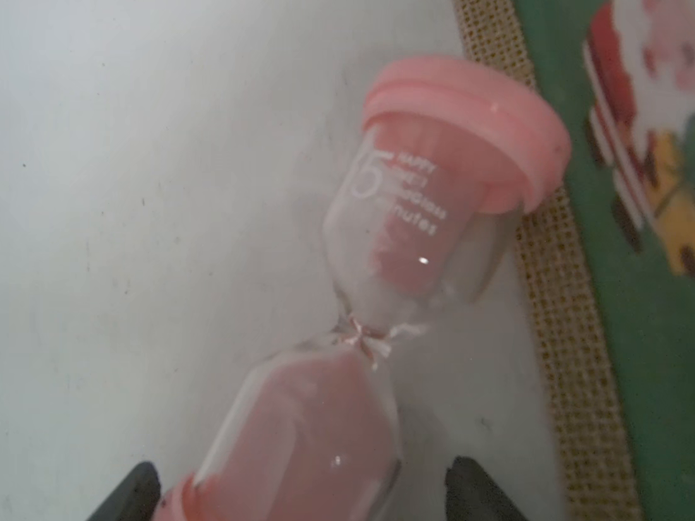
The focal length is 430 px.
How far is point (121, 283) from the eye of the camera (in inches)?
4.76

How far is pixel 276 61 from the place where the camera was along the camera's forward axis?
130 mm

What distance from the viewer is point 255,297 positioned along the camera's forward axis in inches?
4.64

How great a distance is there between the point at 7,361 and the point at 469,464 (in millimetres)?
135

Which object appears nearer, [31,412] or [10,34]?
[31,412]

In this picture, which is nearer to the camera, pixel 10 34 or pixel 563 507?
pixel 563 507

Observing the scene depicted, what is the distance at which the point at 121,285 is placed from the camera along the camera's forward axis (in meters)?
0.12

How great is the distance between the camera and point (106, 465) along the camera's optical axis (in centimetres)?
11.2

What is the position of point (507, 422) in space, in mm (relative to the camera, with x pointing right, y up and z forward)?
(35, -34, 111)

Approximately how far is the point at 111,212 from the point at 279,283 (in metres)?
0.06

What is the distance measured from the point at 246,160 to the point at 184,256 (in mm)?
33

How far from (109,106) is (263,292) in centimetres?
8.4

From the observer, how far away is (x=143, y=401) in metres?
0.12

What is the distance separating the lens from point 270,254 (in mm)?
120

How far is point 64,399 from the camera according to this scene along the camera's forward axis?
0.12m

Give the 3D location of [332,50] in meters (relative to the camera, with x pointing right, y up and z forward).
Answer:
(-0.005, 0.060, 0.129)

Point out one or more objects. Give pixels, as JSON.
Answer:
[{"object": "pink hourglass", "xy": [386, 234]}]
